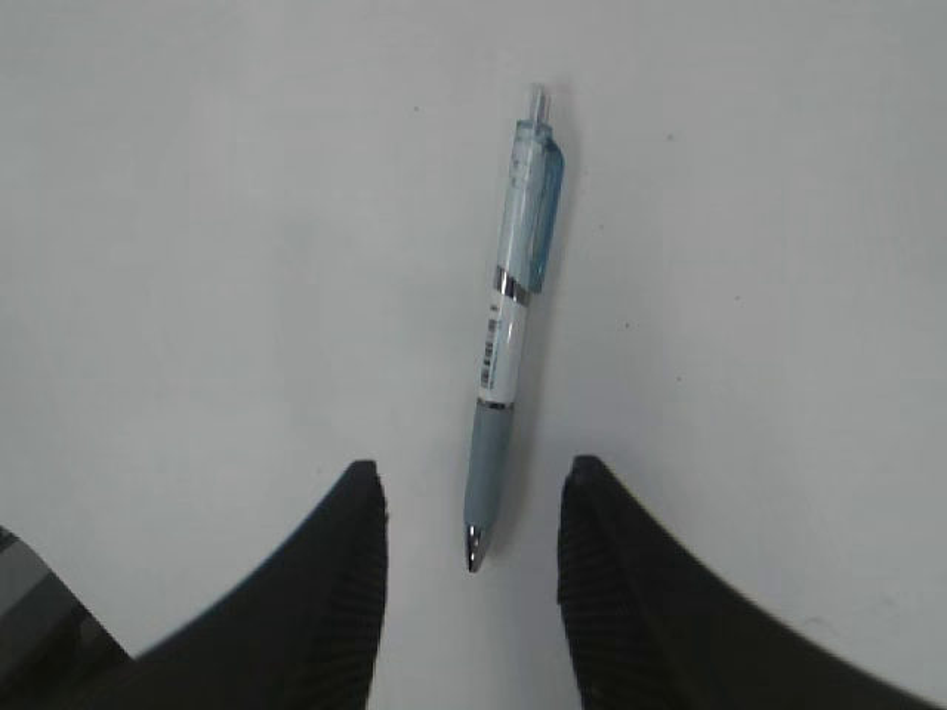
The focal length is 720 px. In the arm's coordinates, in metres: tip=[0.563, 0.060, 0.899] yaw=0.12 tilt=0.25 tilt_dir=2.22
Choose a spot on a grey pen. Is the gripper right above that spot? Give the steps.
Grey pen: at (534, 184)
Where the gripper would land: (505, 343)
Offset right in the image ≈ 0.008 m
Offset up in the image ≈ 0.047 m
Image right, in the arm's axes = (cos(yaw), sin(yaw)) = (cos(0.12), sin(0.12)) = (0.993, 0.120)
Image up, in the arm's axes = (-sin(yaw), cos(yaw)) = (-0.120, 0.993)
Move = offset right * image right + offset up * image up = 0.008 * (0.993, 0.120) + 0.047 * (-0.120, 0.993) = (0.002, 0.048) m
Target = tip + move = (0.563, 0.060) + (0.002, 0.048) = (0.565, 0.108) m
Distance to move = sqrt(0.002^2 + 0.048^2) = 0.048 m
Lined up (within 0.02 m)? 0.048 >= 0.02, so no
